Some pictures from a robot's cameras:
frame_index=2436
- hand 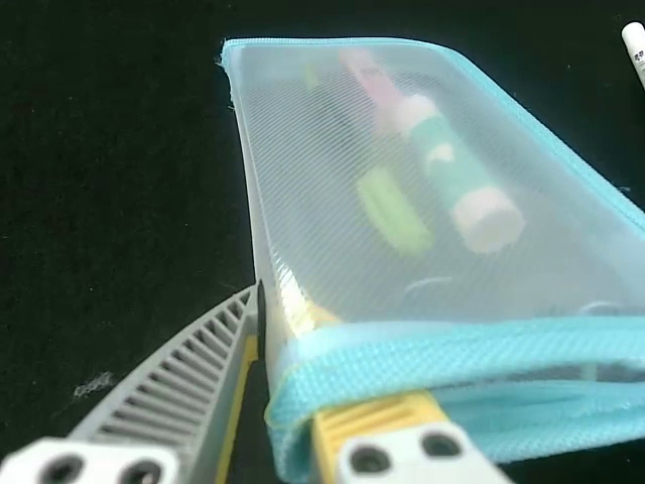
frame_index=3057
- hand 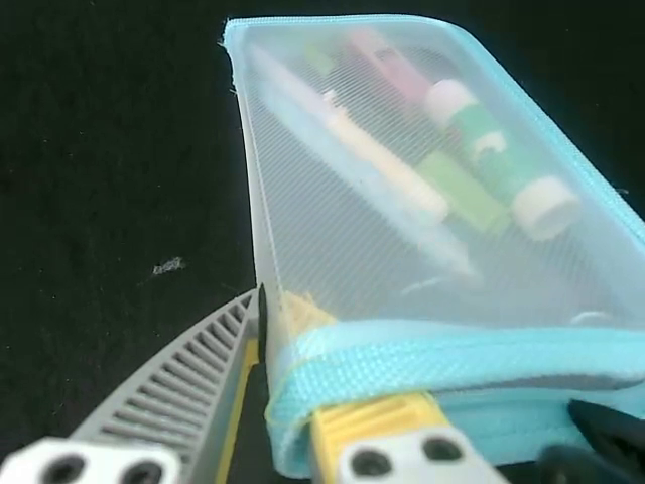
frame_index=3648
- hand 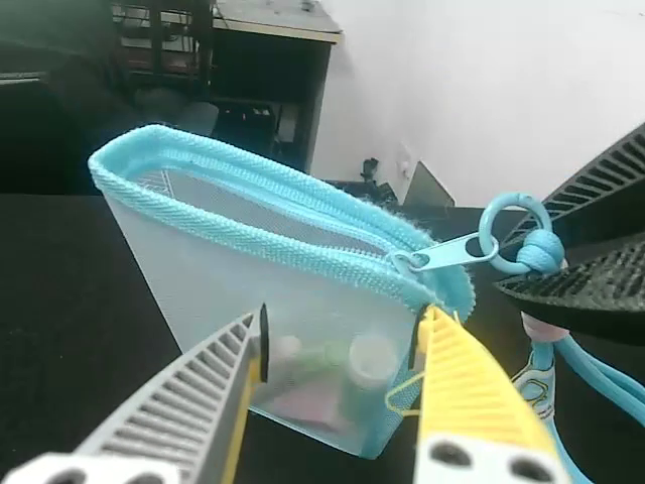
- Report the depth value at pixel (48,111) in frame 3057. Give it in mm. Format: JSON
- {"value_mm": 245}
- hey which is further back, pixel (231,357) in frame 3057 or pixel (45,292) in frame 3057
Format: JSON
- {"value": "pixel (45,292) in frame 3057"}
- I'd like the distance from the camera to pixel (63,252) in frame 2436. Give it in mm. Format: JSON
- {"value_mm": 223}
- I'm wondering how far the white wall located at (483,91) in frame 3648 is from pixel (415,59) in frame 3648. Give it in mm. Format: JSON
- {"value_mm": 327}
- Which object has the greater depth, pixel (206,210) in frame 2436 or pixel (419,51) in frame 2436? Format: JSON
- {"value": "pixel (419,51) in frame 2436"}
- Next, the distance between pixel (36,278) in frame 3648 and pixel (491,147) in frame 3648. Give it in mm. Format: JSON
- {"value_mm": 900}
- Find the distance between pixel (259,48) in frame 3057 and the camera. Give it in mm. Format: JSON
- {"value_mm": 232}
